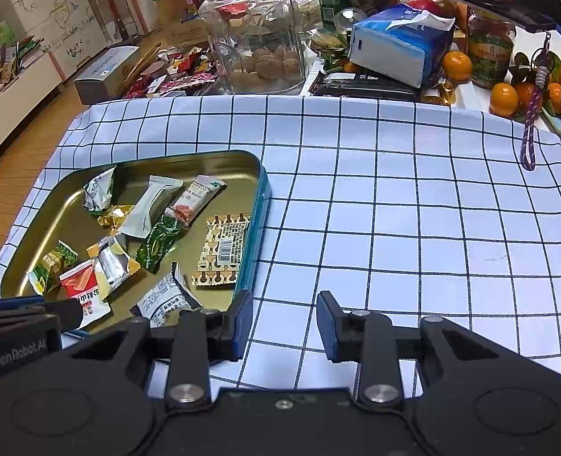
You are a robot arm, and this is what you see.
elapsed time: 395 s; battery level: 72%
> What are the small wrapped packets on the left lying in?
They are lying in a gold-coloured tray with a blue outer side.
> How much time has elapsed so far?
395 seconds have elapsed so far.
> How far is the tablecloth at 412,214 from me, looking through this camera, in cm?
28.1 cm
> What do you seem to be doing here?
You seem to be picking up or sorting small wrapped snacks at a tray on the table.
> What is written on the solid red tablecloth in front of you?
The tablecloth isn't red; it's white with dark grid lines.
